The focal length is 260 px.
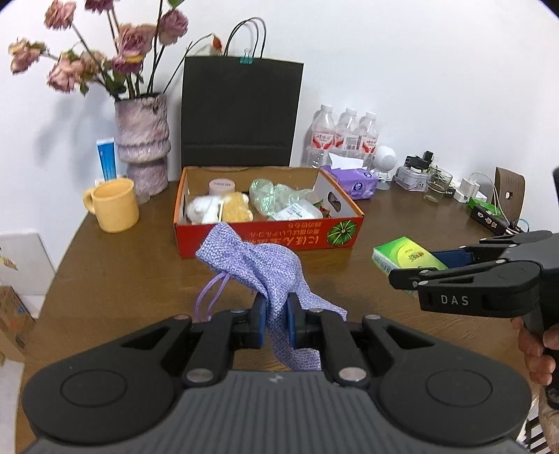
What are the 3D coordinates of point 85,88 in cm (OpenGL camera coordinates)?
(-35.5, 27.3, -32.9)

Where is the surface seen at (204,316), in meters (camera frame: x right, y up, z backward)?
(-0.097, -0.108, -0.328)

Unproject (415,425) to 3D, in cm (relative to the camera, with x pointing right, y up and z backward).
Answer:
(2.9, -3.9, -3.7)

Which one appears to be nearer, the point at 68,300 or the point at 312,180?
the point at 68,300

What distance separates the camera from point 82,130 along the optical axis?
1.676 ft

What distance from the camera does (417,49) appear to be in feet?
1.871

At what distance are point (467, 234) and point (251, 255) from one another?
0.717 meters

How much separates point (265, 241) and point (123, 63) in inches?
15.79

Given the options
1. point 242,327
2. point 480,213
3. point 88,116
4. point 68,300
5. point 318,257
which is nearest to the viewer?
point 242,327

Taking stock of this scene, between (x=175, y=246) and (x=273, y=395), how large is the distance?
1.390 ft

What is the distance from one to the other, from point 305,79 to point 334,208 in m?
0.354

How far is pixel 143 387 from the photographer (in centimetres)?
4.9

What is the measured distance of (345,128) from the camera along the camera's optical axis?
26.05 inches

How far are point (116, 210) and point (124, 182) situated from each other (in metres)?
0.078

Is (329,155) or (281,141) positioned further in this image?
(329,155)

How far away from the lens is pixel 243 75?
0.460m

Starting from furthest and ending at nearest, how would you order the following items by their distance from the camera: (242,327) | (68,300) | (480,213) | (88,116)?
(480,213) → (88,116) → (68,300) → (242,327)

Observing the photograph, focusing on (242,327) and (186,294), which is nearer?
(242,327)

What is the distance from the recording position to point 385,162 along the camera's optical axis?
2.343 feet

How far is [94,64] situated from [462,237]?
0.969m

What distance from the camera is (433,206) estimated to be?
2.364 ft

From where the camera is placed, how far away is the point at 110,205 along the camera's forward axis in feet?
1.350

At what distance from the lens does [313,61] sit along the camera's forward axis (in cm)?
56.5
